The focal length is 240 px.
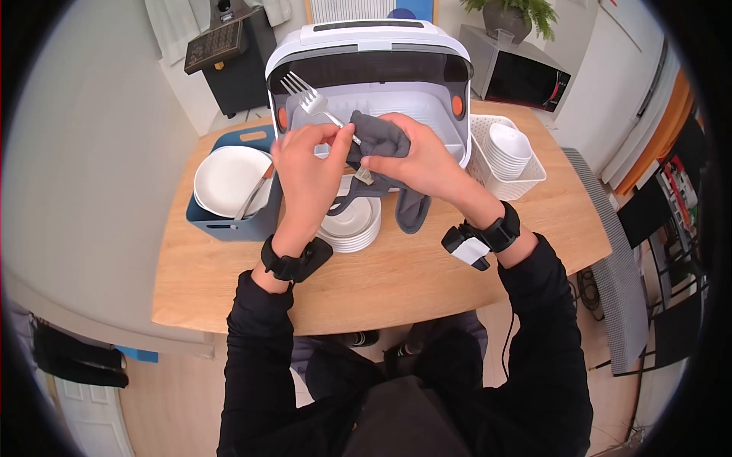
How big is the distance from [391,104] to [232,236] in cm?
47.7

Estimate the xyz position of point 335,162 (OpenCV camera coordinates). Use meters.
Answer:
(-0.023, -0.064, 0.246)

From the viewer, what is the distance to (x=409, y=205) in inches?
13.28

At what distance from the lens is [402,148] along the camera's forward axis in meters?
0.240

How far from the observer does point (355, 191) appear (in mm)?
293

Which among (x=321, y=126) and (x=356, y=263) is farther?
(x=356, y=263)

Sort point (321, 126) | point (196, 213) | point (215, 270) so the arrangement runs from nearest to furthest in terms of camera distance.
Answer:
point (321, 126) < point (196, 213) < point (215, 270)

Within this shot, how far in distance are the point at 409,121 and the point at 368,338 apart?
3.149 feet

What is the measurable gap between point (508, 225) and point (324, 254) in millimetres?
232

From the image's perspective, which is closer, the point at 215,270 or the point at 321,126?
the point at 321,126

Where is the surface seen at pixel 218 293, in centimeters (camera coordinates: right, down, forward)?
(-26.8, 13.7, 37.7)

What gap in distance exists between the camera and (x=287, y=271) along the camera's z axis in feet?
0.880

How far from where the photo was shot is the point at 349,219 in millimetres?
366

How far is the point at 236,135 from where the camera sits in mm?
478

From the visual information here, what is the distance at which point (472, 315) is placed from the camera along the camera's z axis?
0.645 metres

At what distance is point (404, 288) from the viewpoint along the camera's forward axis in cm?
37.2

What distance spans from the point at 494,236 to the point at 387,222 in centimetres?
22.6

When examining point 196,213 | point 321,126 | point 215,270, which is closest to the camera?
point 321,126

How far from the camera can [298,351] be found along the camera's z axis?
569 millimetres

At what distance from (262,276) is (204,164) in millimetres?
300

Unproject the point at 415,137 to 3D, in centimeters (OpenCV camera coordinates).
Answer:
(6.0, -8.9, 22.9)

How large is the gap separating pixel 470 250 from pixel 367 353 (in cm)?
95.7
